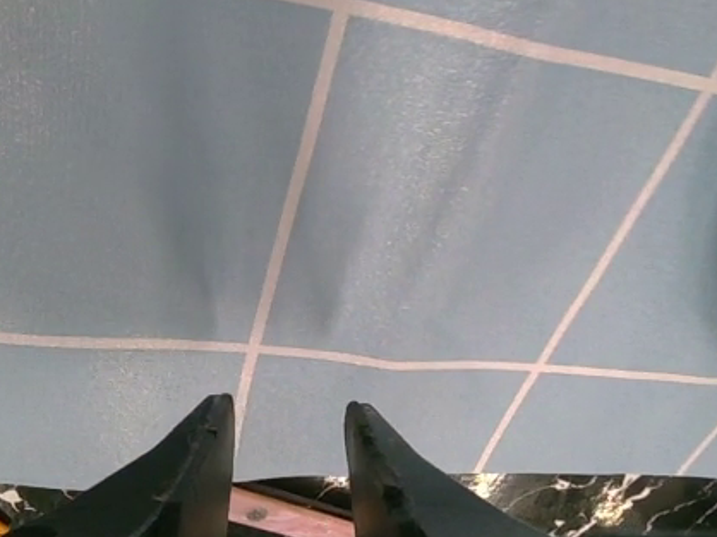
closest to lens, point (239, 359) or point (671, 31) ... point (671, 31)
excess range of point (669, 239) relative to point (426, 184) (millimeters) ... 27
lens-to-point (33, 110) distance (millimeters) ... 119
camera-nearest of point (66, 64) and point (335, 230) ... point (66, 64)
